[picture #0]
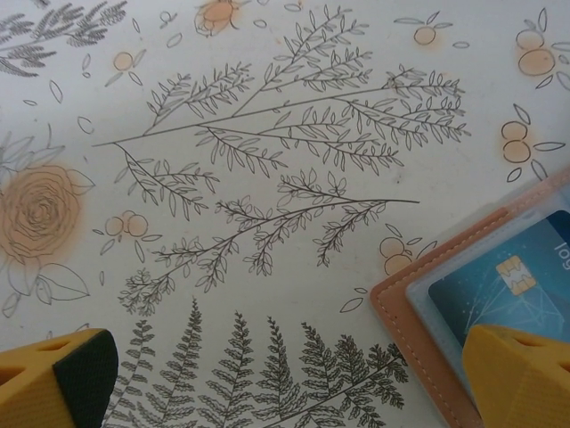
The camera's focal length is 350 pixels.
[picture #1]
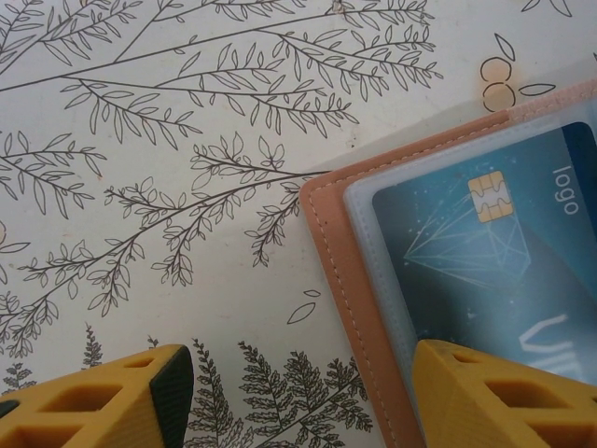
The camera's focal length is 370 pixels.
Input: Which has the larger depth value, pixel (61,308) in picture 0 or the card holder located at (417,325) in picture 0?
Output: pixel (61,308) in picture 0
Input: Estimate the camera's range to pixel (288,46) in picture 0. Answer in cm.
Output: 15.0 cm
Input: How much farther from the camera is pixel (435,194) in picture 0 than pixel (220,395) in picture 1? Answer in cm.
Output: 2.8 cm
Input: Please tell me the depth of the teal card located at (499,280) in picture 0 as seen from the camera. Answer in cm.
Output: 11.4 cm
